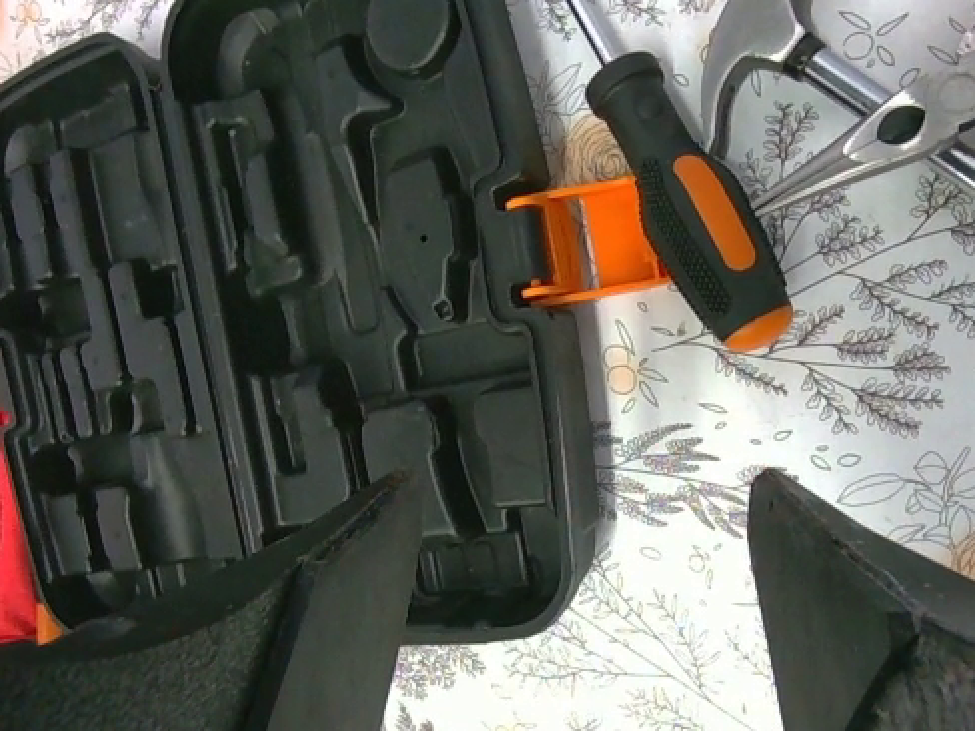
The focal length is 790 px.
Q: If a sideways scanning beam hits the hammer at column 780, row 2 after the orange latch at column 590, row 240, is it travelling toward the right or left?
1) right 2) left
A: 1
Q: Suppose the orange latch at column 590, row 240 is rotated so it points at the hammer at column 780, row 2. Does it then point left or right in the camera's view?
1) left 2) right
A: 2
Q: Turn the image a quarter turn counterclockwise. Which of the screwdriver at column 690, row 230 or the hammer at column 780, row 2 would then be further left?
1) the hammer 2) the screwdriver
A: 1
